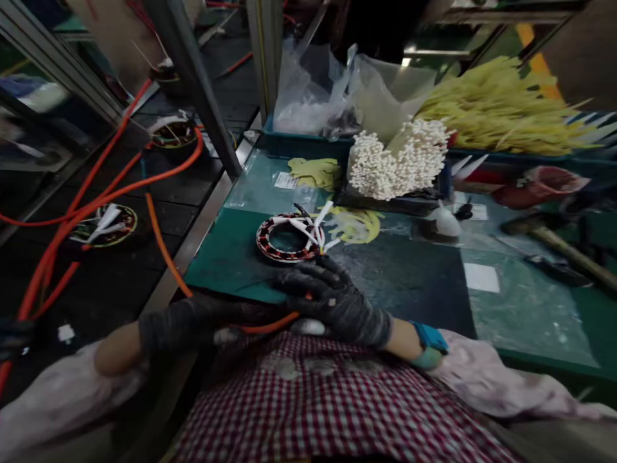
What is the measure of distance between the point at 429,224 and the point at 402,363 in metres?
0.313

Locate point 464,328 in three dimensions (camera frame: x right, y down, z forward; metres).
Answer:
(0.249, 0.211, 0.390)

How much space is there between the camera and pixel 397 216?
476 mm

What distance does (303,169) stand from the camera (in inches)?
19.32

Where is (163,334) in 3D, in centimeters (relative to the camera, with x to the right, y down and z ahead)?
(-17.6, 16.9, 21.5)

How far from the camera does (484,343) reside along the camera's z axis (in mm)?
310

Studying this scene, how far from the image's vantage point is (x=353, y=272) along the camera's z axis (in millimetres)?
404

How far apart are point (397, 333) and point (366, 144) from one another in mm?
371

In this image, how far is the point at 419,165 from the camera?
362 millimetres

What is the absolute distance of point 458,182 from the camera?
19.63 inches

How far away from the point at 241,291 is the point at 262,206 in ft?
0.786

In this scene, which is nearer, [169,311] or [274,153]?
[169,311]

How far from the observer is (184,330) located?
0.227 metres

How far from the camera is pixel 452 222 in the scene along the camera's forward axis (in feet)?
1.389

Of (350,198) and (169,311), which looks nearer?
(169,311)

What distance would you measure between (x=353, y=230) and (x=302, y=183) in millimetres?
191

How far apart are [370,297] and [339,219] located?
8.10 inches

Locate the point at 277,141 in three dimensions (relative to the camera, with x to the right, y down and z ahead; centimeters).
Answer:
(-7.3, -27.5, 45.8)

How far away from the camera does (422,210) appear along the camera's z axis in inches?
18.08

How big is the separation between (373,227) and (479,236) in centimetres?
20.1
